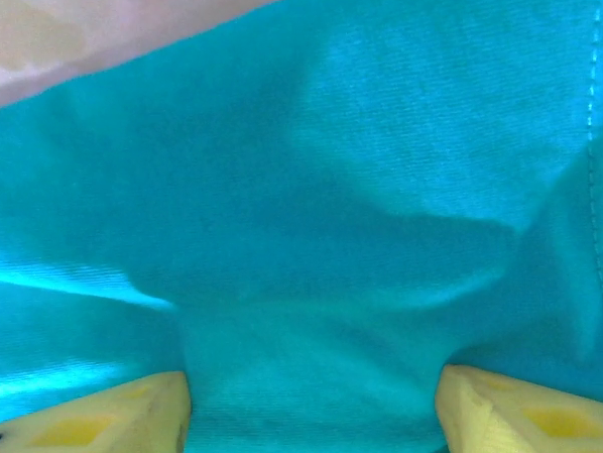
The camera sees the point at column 17, row 45 at a depth of 84 mm.
From the lens, the point at column 174, row 131 is about 78 mm away.
The depth of the point at column 575, row 71 is 68 mm.
From the lens, the point at column 427, row 19 is about 67 mm away.
